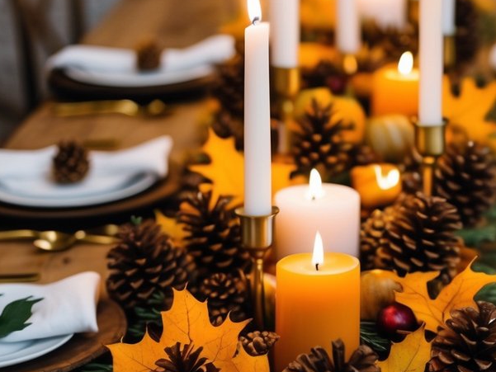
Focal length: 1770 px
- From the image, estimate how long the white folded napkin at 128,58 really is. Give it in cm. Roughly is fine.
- 28 centimeters
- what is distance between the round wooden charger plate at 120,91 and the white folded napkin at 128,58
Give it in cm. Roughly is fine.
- 11 centimeters
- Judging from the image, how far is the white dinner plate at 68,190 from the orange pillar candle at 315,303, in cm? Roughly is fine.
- 61 centimeters
